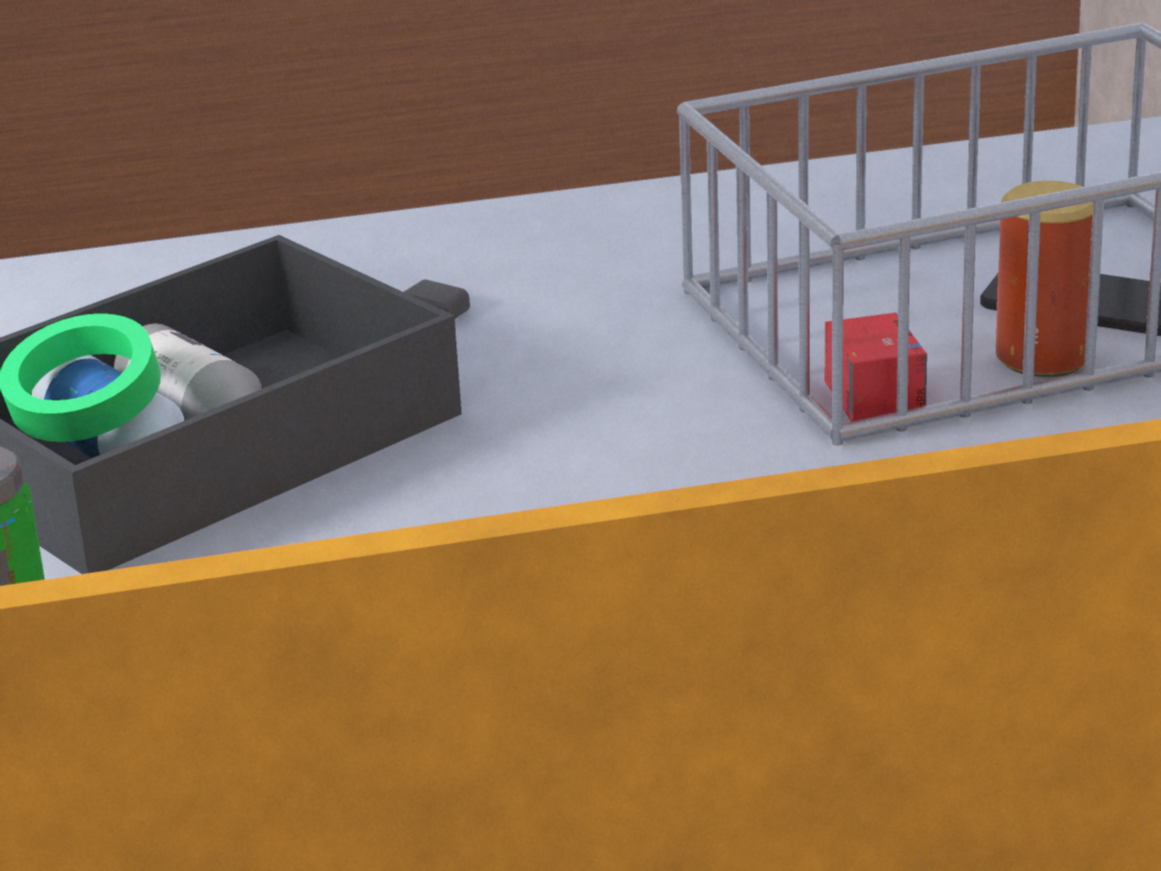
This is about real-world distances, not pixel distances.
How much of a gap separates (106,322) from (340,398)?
0.163 meters

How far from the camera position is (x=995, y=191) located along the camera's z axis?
80.94 inches

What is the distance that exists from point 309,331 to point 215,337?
0.224 feet

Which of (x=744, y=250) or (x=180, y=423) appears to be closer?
(x=180, y=423)

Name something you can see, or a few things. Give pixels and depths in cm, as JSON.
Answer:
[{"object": "can", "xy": [1053, 284], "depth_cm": 172.7}, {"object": "box", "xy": [875, 366], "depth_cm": 169.8}]

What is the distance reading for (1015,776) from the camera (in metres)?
1.299

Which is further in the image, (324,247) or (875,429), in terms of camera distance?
(324,247)

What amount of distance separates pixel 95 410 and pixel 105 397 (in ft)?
0.036

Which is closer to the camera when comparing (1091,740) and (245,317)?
(1091,740)

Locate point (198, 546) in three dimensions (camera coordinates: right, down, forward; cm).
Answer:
(-24.0, 7.0, 161.1)

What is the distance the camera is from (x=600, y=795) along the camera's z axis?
49.17 inches

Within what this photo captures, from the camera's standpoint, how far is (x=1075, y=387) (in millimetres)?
1737

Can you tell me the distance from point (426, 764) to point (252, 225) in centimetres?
272.0

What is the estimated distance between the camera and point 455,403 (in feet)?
5.730

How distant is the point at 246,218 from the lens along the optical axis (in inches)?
153.08

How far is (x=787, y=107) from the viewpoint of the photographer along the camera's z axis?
13.769 ft

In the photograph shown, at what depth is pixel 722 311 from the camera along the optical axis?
72.90 inches

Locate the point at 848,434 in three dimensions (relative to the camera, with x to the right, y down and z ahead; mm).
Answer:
(177, -1, 1688)
